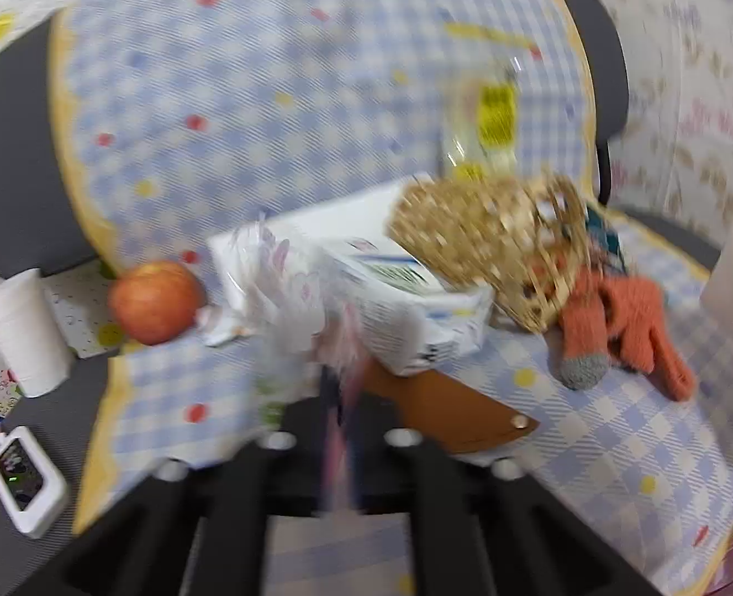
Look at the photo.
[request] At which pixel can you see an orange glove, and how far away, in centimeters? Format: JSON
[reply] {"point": [624, 328], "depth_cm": 15.9}
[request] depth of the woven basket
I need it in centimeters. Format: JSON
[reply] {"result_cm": 16.9}
